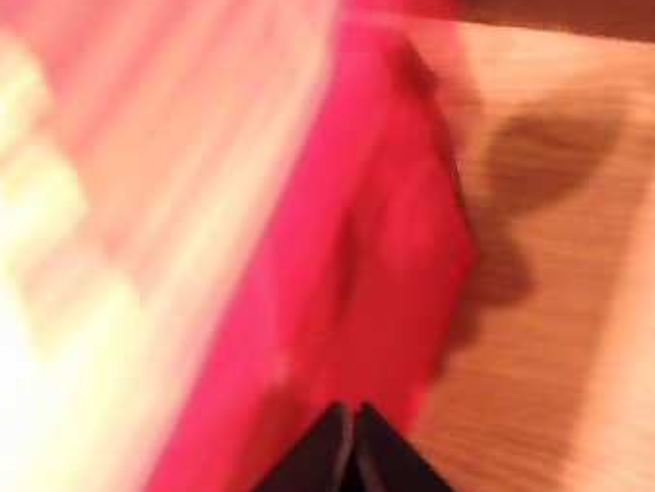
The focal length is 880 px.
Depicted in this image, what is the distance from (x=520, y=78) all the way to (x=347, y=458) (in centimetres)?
26.6

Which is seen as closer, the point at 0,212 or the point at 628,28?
the point at 0,212

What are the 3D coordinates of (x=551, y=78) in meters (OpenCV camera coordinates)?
(0.088, -0.066, 0.344)

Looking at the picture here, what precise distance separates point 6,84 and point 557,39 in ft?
0.69

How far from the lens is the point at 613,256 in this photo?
0.977 ft

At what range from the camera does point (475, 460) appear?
0.28 meters

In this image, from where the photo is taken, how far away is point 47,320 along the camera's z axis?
211mm

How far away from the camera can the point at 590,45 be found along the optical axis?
0.34 metres

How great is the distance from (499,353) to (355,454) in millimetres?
191

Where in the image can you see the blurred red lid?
(388, 229)

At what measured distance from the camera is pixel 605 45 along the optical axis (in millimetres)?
343

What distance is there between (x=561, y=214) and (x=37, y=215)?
17.9 centimetres

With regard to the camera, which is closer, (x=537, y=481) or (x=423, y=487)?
(x=423, y=487)

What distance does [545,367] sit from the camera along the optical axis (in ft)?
0.94

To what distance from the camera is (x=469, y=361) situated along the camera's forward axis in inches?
11.62

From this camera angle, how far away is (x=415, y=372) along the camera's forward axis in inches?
11.17

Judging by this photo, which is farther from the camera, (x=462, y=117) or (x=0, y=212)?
(x=462, y=117)

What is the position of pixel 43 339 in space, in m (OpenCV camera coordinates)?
(-0.067, 0.022, 0.209)
